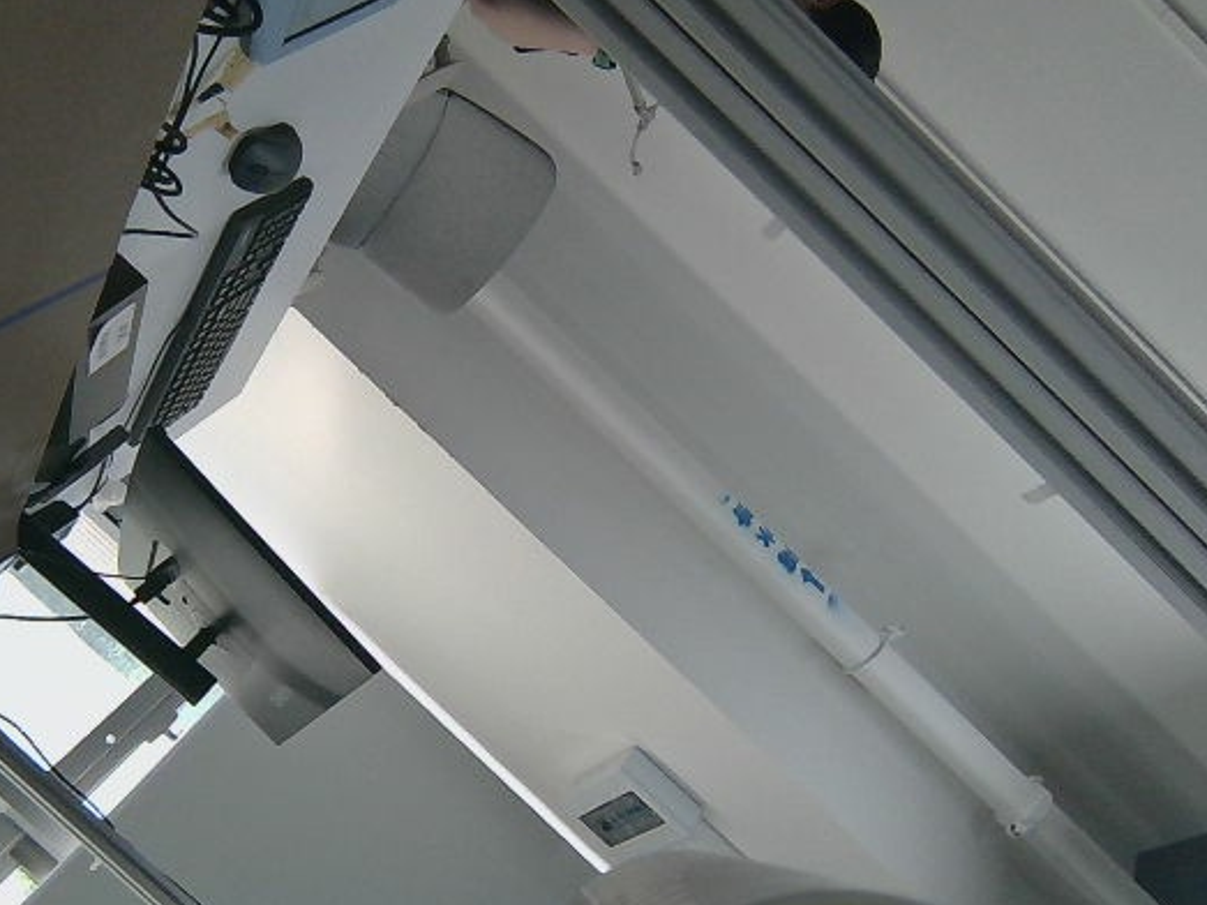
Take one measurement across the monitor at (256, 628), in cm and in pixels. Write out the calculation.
Actual span: about 31.4 cm
Endpoints: (127, 489), (329, 707)
Span in the image = sqrt((329 - 127)^2 + (707 - 489)^2) = 297 px
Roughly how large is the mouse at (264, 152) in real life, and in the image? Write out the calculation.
Actual span: about 6.3 cm
Endpoints: (264, 128), (264, 192)
Span in the image = 192 - 128 = 64 px
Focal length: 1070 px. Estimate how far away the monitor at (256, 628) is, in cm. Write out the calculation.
Depth = focal length * actual span / span in the image = 1070 * 31.4 / 297 = 113.1 cm
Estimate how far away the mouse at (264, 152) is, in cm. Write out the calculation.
Depth = focal length * actual span / span in the image = 1070 * 6.3 / 64 = 105.3 cm
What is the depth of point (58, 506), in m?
1.42
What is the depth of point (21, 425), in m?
0.84
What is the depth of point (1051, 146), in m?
2.10
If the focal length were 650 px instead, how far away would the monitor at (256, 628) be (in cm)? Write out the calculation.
Depth = focal length * actual span / span in the image = 650 * 31.4 / 297 = 68.7 cm
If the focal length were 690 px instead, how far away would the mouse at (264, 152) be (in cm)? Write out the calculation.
Depth = focal length * actual span / span in the image = 690 * 6.3 / 64 = 67.9 cm
